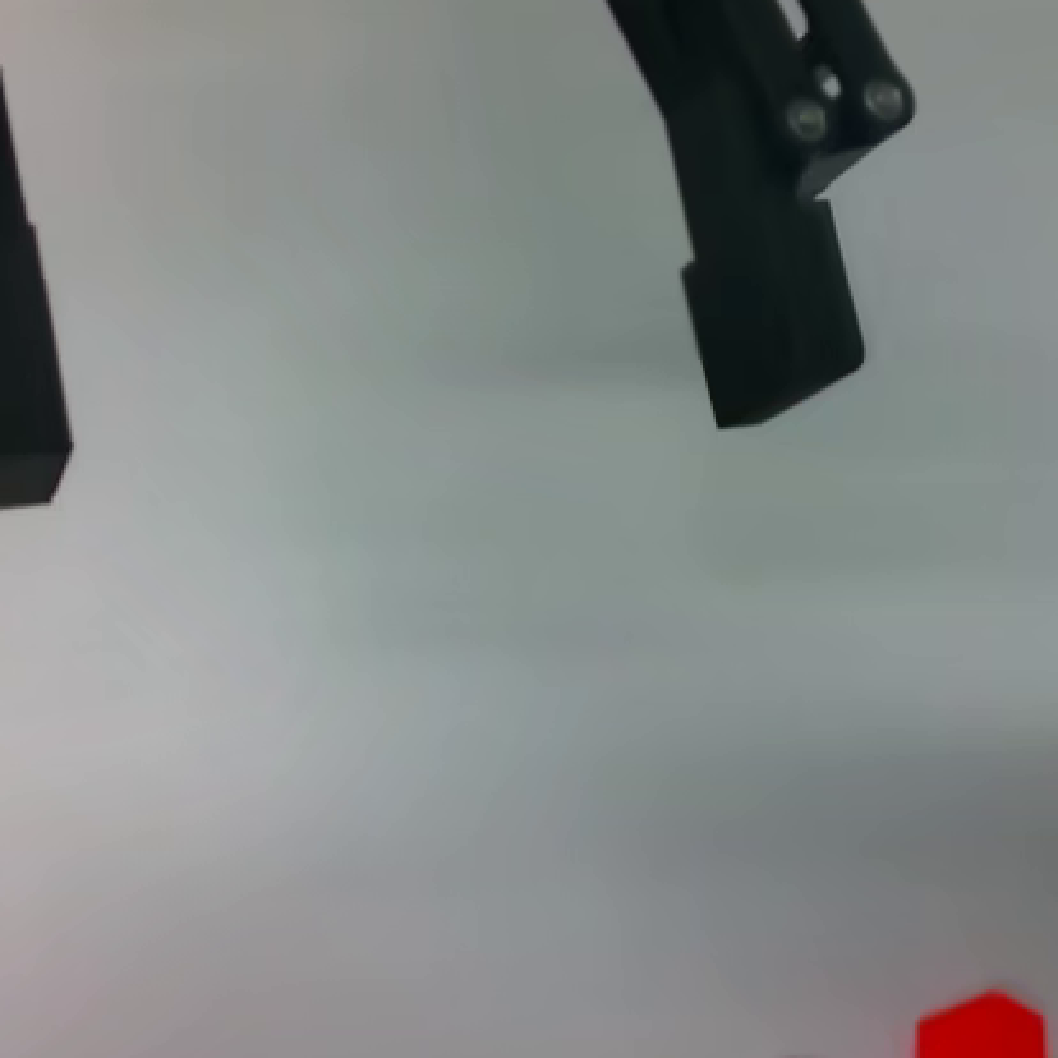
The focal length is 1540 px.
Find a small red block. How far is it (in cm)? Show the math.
Location: (977, 1054)
Edge pixels: (916, 1043), (1046, 1043)
Apparent size = 1046 − 916 = 130 px
True size ≈ 1.8 cm
Distance from the camera = focal length × true size ÷ apparent size = 1540 × 1.8 ÷ 130 = 21.3 cm
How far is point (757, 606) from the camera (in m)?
0.278
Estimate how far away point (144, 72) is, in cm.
40.3
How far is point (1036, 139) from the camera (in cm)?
38.5
